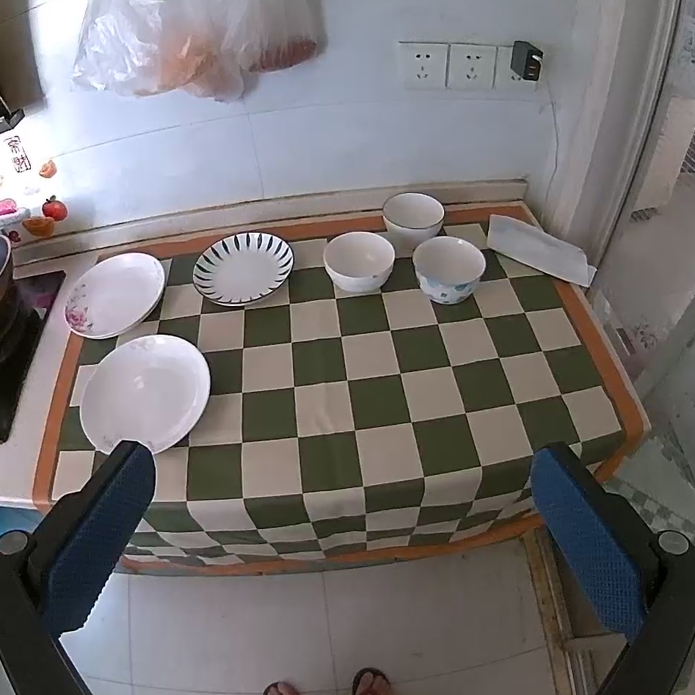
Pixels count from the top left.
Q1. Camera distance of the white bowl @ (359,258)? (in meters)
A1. 0.787 meters

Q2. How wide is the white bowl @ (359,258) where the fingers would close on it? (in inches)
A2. 4.6 inches

